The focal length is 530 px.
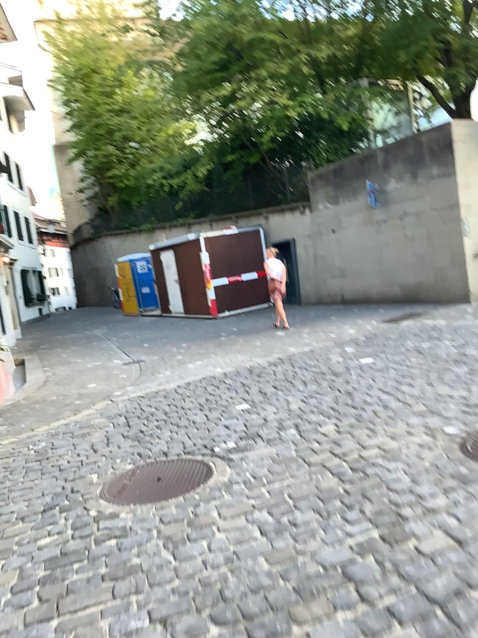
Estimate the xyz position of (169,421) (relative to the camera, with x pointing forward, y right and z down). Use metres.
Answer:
(4.76, -0.62, 0.99)

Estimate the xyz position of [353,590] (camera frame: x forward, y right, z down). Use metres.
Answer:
(1.98, 0.43, 1.05)

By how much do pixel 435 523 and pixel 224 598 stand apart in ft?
3.29

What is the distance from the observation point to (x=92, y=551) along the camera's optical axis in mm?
2578

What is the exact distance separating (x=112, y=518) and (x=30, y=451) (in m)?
1.91

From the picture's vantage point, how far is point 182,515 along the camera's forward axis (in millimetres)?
2799

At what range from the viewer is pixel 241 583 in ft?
6.95

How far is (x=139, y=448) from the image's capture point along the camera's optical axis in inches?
161

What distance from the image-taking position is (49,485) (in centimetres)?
359

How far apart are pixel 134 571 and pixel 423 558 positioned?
1.23 metres

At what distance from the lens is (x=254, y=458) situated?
3510mm

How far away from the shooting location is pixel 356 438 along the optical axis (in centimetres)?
360

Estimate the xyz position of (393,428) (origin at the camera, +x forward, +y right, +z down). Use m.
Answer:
(3.68, 1.09, 0.82)

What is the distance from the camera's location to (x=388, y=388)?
186 inches

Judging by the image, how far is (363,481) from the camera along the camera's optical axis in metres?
2.89
